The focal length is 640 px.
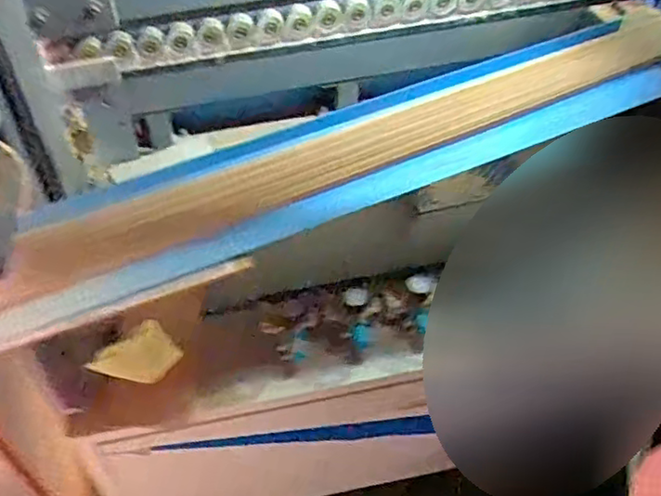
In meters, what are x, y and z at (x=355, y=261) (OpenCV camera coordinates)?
(0.049, 0.027, 1.365)

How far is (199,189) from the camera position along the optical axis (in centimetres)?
98.0

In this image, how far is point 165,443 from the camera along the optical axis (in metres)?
1.033

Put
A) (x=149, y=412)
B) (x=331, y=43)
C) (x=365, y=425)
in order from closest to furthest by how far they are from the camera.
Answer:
(x=149, y=412), (x=365, y=425), (x=331, y=43)

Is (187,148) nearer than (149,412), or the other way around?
(149,412)

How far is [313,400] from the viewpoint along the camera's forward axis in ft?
3.501

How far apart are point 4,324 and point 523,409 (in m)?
0.902

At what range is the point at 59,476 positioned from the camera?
1.104m

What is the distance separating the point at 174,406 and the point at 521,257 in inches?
24.82

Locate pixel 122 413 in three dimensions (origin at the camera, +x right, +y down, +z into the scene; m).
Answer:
(-0.326, 0.259, 0.993)

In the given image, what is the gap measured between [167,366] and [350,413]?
317 mm

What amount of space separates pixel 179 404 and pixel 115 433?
0.106 meters

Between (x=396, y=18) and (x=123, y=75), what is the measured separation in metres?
0.570

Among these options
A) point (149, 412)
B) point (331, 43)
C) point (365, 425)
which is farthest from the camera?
point (331, 43)

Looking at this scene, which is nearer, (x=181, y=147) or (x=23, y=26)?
(x=23, y=26)

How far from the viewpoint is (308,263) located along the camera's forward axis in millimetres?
1346

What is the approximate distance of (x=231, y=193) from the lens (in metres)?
0.981

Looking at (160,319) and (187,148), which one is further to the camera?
(187,148)

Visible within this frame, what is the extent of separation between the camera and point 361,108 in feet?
3.611

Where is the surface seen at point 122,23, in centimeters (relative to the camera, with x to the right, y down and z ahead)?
(-39.0, -42.0, 116.1)

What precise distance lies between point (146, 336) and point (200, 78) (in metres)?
0.554

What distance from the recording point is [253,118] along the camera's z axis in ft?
4.649

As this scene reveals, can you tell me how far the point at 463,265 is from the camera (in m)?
1.126
